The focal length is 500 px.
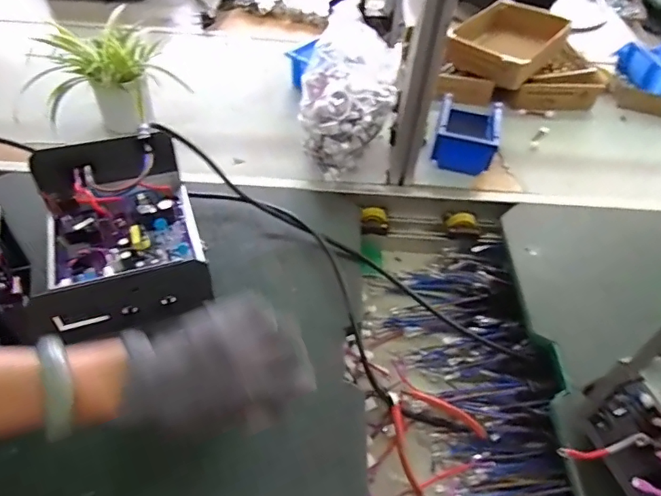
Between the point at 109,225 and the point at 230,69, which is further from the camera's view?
the point at 230,69

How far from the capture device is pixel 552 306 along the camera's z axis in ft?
2.245

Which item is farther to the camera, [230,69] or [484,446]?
[230,69]

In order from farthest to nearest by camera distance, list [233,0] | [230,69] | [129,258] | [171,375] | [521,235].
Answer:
[233,0] → [230,69] → [521,235] → [129,258] → [171,375]

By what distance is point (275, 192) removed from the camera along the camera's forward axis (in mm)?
830

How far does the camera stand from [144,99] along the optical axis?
91.7 centimetres

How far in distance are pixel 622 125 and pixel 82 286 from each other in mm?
1036

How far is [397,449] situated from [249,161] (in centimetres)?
52.7

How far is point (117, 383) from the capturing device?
0.379 m

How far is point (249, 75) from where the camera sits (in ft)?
4.312

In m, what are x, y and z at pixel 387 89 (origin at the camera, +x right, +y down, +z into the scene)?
(0.094, -0.258, 0.816)

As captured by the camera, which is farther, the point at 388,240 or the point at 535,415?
the point at 388,240

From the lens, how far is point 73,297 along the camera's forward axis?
16.74 inches

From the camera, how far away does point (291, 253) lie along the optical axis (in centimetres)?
71.0

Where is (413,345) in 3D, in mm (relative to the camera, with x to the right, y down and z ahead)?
(118, 139, 714)

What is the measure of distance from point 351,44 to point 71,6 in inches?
37.43

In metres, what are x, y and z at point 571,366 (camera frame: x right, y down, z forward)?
(0.298, 0.147, 0.618)

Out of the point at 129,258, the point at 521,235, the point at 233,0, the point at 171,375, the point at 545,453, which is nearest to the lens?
the point at 171,375

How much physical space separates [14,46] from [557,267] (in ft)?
4.418

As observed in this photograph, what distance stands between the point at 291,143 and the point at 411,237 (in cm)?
27.3

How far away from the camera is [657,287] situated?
68.8 centimetres

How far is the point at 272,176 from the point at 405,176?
225 mm

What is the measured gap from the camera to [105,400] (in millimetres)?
375
